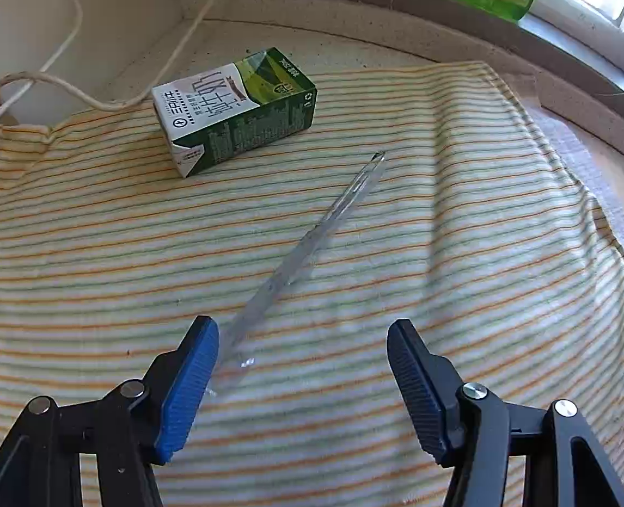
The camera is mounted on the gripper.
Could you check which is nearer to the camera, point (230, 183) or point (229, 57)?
Point (230, 183)

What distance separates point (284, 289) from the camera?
18.7 centimeters

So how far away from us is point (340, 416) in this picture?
15.5 centimeters

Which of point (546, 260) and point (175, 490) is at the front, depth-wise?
Point (175, 490)

